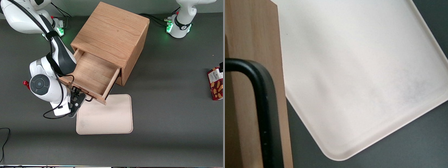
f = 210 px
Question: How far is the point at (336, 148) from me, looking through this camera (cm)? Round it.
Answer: 38 cm

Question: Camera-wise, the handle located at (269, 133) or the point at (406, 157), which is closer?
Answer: the handle located at (269, 133)

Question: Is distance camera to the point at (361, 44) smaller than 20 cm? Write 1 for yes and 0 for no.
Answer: 0

